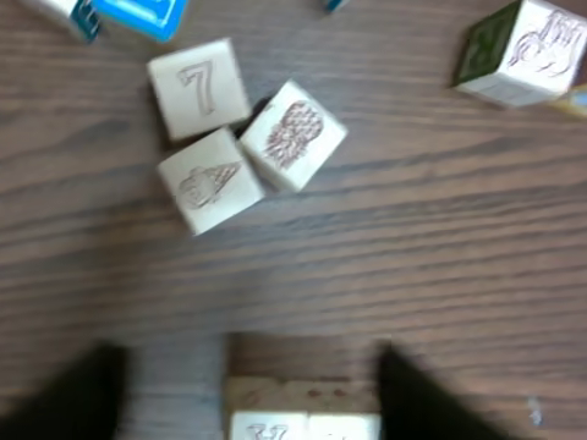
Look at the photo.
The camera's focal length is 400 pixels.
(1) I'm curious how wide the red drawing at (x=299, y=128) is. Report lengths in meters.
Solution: About 0.014 meters, judging by the image.
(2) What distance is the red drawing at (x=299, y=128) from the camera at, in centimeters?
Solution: It's roughly 14.8 centimeters from the lens.
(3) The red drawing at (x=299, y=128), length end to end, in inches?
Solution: 1.0 inches or so.
